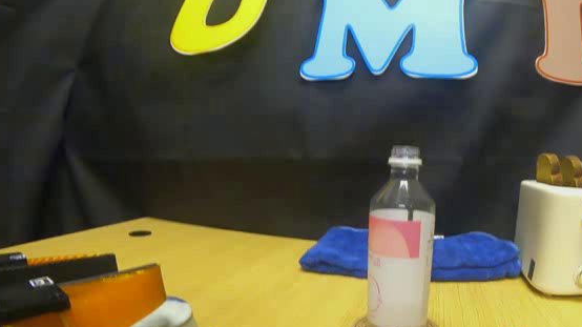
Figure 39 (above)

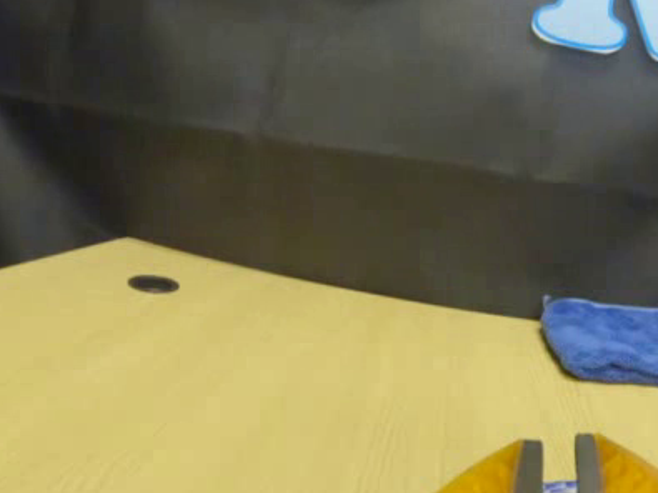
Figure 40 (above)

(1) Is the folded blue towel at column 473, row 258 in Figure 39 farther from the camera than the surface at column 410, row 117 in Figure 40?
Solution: nope
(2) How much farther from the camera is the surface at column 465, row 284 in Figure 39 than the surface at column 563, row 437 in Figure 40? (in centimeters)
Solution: 6.5
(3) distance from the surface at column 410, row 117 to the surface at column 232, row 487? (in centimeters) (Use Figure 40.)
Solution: 51.7
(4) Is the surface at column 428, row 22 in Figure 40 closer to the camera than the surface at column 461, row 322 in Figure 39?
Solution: nope
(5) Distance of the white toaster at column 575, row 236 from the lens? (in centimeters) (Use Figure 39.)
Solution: 27.5
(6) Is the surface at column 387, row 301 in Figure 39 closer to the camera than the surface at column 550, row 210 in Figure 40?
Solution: yep
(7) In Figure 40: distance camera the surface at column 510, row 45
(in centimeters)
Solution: 59.0
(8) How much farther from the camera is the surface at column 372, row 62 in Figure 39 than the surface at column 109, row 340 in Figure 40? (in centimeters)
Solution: 22.8
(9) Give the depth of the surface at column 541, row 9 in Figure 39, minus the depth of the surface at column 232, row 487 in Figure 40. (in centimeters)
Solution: 24.0
